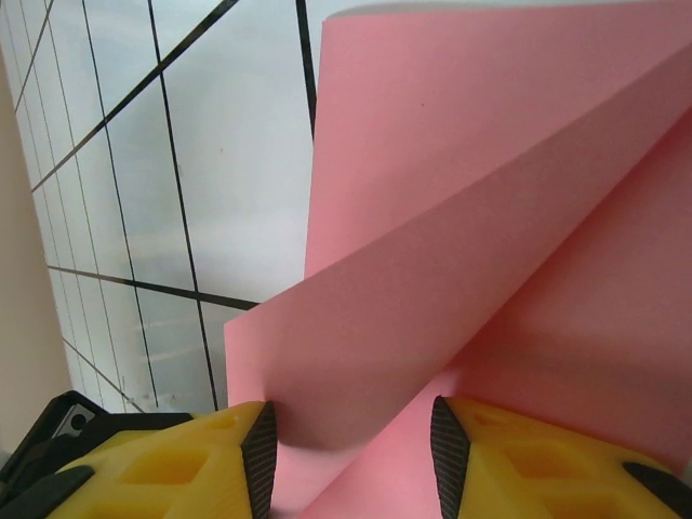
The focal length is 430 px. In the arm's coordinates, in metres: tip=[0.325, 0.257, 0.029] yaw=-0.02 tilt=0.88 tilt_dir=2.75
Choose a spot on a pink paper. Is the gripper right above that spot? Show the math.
Pink paper: at (487, 216)
Spot straight below the gripper: (358, 420)
Error right in the image ≈ 0.026 m
Error up in the image ≈ 0.045 m
Image right, in the arm's axes = (cos(yaw), sin(yaw)) = (cos(-0.02), sin(-0.02)) = (1.000, -0.020)
Image up, in the arm's axes = (-sin(yaw), cos(yaw)) = (0.020, 1.000)
Move = error right * image right + error up * image up = 0.026 * (1.000, -0.020) + 0.045 * (0.020, 1.000) = (0.027, 0.044) m
New position = tip + move = (0.325, 0.257) + (0.027, 0.044) = (0.352, 0.301) m
Length of the move = sqrt(0.027^2 + 0.044^2) = 0.052 m
Lined up (within 0.02 m)? 0.052 >= 0.02, so no
